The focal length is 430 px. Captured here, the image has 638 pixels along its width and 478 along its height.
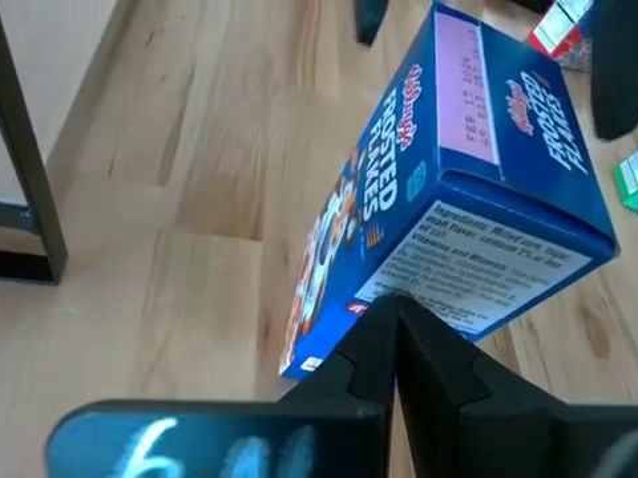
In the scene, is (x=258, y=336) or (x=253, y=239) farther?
(x=253, y=239)

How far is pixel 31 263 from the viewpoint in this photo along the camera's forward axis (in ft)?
0.541

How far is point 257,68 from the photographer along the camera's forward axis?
26.7cm

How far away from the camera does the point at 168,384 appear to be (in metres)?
0.157

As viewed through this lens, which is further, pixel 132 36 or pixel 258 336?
pixel 132 36

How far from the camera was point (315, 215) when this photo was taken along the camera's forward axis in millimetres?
219

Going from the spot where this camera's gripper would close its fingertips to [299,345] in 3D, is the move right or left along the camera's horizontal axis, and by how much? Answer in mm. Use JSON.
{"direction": "left", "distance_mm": 26}

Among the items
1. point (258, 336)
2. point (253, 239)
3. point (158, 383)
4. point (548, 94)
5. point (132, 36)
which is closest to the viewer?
point (548, 94)

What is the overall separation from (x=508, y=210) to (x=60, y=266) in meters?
0.153

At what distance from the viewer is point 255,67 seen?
267mm

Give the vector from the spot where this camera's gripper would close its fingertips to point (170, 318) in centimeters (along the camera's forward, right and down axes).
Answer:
(6.2, -7.7, 1.0)

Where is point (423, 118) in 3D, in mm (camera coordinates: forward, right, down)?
(90, 22, -26)

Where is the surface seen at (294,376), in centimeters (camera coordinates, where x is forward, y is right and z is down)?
(16.4, -0.9, 5.2)

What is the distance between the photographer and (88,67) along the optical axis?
0.167 m

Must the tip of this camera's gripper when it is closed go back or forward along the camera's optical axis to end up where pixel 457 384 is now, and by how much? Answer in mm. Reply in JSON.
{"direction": "back", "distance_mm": 47}

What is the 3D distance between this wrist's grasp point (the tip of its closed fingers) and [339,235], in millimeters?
32

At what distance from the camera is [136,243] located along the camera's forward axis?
18.3 cm

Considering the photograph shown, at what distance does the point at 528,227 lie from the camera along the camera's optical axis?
0.079 metres

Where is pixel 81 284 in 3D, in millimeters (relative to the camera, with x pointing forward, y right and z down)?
(167, -87, 17)

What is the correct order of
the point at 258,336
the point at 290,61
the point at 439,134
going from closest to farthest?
the point at 439,134, the point at 258,336, the point at 290,61

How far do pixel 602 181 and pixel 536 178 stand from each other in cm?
31.6

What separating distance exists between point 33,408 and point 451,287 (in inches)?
5.29

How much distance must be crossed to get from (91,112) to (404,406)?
7.81 inches

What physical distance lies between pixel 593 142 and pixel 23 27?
402 mm

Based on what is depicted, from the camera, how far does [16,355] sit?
0.149 metres

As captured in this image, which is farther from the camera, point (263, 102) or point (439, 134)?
point (263, 102)

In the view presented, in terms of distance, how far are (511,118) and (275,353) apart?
0.125 meters
